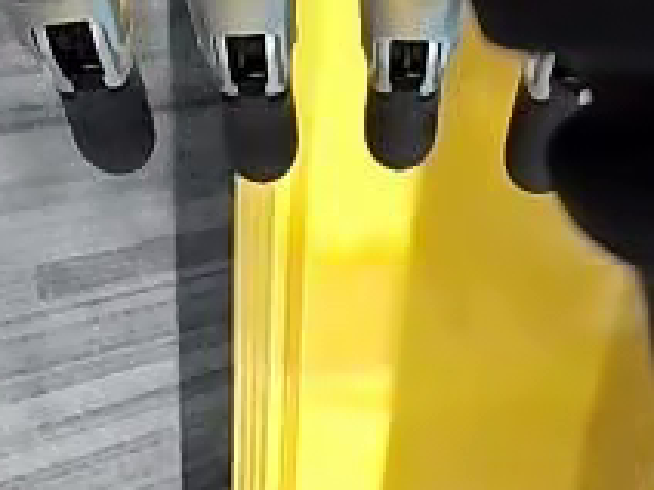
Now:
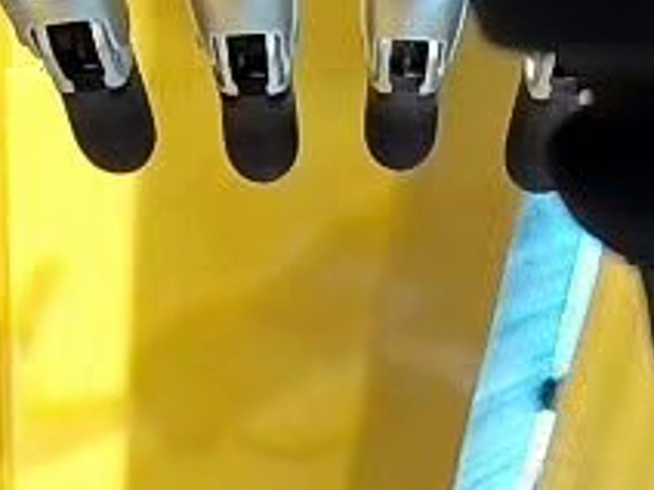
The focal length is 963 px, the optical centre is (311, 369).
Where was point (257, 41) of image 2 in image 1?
on the gripper
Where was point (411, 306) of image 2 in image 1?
out of view
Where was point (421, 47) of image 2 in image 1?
on the gripper
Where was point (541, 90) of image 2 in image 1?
on the gripper
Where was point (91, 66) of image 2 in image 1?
on the gripper
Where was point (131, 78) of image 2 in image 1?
on the gripper
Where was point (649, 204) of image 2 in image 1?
on the gripper
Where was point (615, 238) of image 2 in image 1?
on the gripper
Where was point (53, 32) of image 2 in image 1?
on the gripper
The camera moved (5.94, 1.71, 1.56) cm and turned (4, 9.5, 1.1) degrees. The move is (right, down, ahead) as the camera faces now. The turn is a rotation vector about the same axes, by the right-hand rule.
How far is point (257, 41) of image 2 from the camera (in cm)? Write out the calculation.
Same point in image 1: it moves with the camera, so can't triangulate
Estimated depth ≈ 16.7 cm
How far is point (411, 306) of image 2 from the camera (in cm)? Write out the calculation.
Same point in image 1: out of view, so can't triangulate
Estimated depth ≈ 69.3 cm
